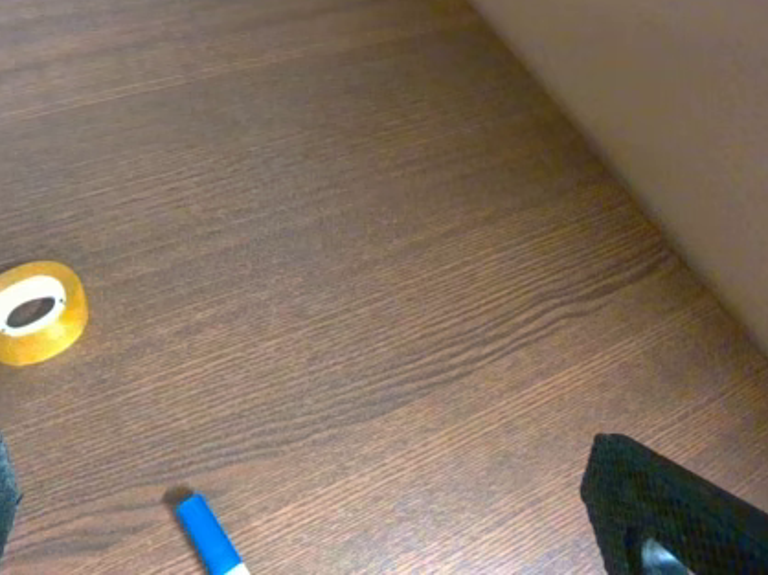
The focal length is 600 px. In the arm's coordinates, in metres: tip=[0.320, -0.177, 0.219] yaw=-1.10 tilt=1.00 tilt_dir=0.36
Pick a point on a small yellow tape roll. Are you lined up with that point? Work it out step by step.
Small yellow tape roll: at (24, 344)
Going straight down, the gripper lands at: (220, 566)
Gap right in the picture ≈ -0.111 m
Gap up in the picture ≈ 0.099 m
Picture right, in the arm's axes = (cos(yaw), sin(yaw)) = (cos(-1.10), sin(-1.10)) = (0.454, -0.891)
Picture up, in the arm's axes = (-sin(yaw), cos(yaw)) = (0.891, 0.454)
Move = gap right * picture right + gap up * picture up = -0.111 * (0.454, -0.891) + 0.099 * (0.891, 0.454) = (0.038, 0.144) m
Target = tip + move = (0.320, -0.177) + (0.038, 0.144) = (0.358, -0.033) m
Distance to move = sqrt(0.038^2 + 0.144^2) = 0.149 m
Lined up (within 0.02 m)? 0.149 >= 0.02, so no
